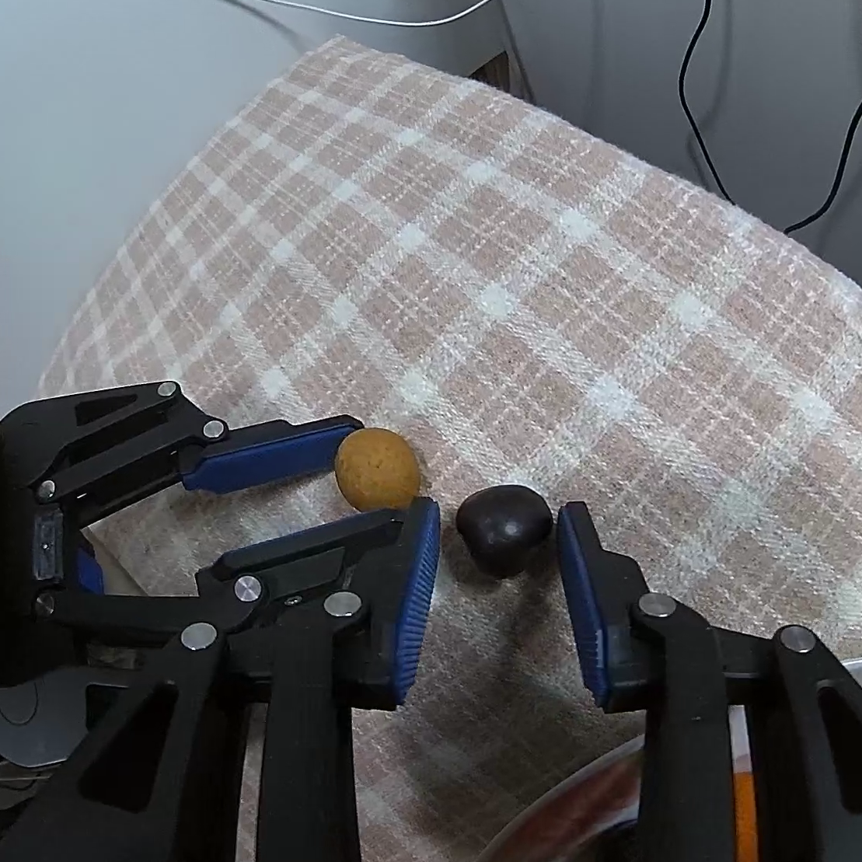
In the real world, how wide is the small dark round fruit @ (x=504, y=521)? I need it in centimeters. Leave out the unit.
2.4
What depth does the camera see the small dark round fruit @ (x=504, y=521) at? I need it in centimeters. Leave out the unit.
11.8
